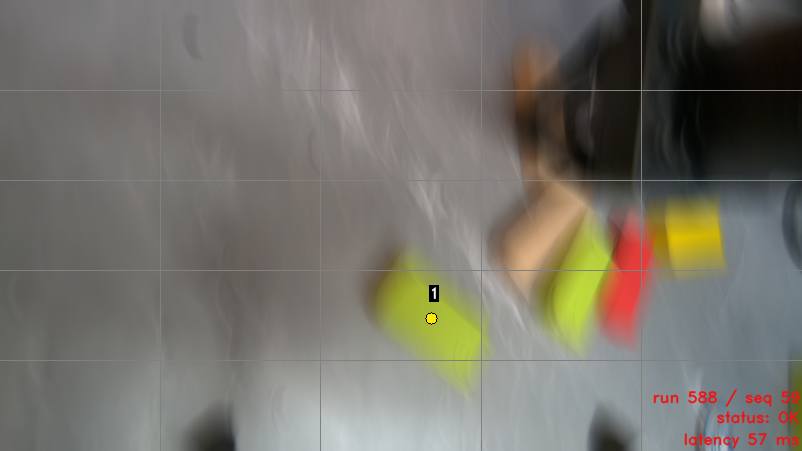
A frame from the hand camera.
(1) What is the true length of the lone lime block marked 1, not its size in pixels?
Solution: approx. 6 centimetres
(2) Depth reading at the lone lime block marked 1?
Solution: approx. 18 centimetres
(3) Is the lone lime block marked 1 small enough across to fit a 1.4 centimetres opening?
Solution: no
